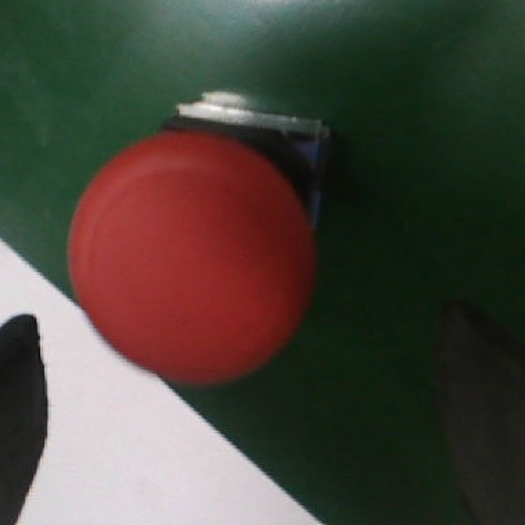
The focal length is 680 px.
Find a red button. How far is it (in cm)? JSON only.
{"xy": [192, 246], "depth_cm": 10.1}
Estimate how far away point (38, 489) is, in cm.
28.7
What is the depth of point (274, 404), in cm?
18.6
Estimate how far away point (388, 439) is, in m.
0.183
